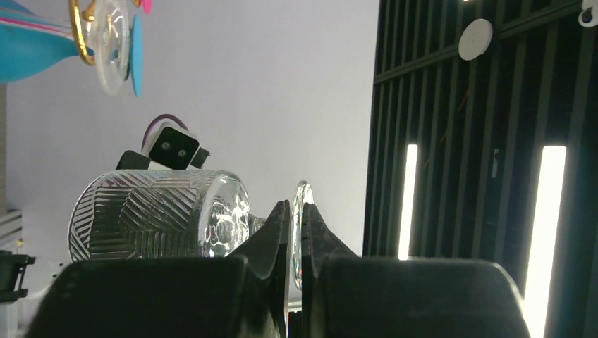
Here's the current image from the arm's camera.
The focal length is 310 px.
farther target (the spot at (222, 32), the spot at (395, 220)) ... spot at (395, 220)
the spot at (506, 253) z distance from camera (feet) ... 5
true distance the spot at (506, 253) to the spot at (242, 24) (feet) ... 5
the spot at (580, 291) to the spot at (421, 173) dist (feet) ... 3
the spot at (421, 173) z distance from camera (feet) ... 7
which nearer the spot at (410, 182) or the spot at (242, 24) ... spot at (242, 24)
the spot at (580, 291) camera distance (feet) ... 4
